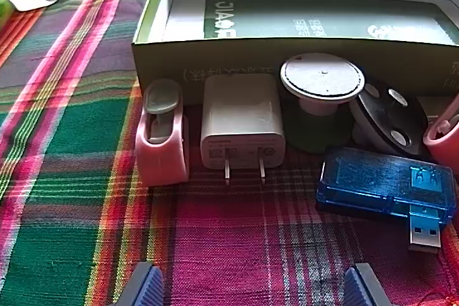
<question>If this photo were flipped left to right, would the blue USB tester appear to the right or left of the white charger?</question>
<answer>left</answer>
<question>For someone being photographed and looking back at this camera, is the blue USB tester on their right or left?</question>
<answer>left</answer>
<question>For a viewer looking at a mirror reflection of this photo, which item sits on the left-hand side, the pink clip or the white charger?</question>
<answer>the white charger</answer>
